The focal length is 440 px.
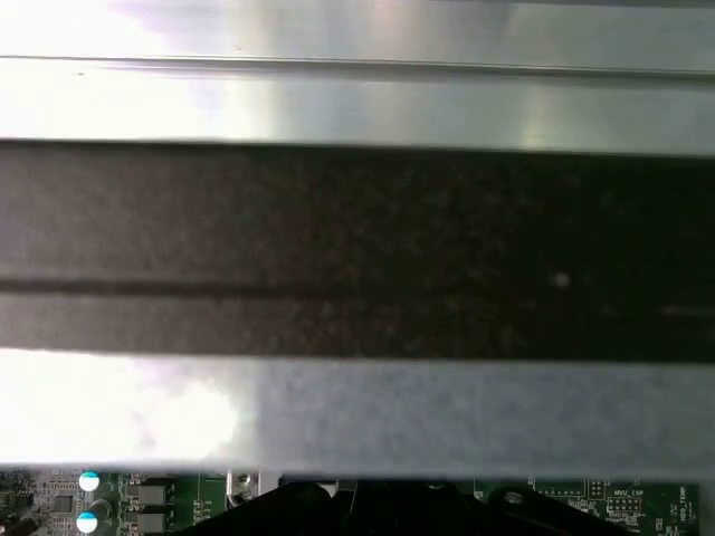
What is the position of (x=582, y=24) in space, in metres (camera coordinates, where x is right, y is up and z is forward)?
(0.103, 0.115, 0.198)

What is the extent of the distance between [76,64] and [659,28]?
0.264 metres

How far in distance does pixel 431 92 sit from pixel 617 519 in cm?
19.4

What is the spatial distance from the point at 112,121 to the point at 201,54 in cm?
5.1

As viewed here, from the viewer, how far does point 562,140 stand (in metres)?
0.202

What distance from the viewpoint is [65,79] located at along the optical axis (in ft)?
0.652

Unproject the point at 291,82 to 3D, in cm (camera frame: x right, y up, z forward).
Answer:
(-2.9, 8.8, 19.9)

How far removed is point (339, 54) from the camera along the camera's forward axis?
0.650ft

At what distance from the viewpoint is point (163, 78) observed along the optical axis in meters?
0.199

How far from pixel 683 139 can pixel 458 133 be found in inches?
4.11

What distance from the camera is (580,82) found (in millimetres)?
200

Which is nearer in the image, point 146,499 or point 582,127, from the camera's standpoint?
point 146,499

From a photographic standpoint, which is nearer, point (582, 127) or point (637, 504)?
point (637, 504)

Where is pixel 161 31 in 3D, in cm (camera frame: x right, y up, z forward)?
(-8.7, 11.0, 19.7)

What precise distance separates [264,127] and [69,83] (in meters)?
0.091

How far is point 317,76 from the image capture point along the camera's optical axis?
0.653 ft

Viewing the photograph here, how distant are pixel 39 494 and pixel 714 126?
328 millimetres

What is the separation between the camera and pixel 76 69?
7.81 inches

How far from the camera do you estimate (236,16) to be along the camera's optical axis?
0.647 ft

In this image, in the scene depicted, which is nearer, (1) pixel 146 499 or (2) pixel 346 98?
(1) pixel 146 499

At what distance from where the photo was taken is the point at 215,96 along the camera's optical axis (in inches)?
7.86
